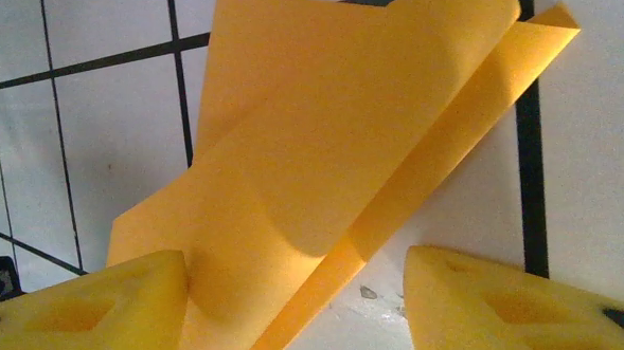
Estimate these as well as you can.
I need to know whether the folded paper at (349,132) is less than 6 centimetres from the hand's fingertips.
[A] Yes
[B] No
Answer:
A
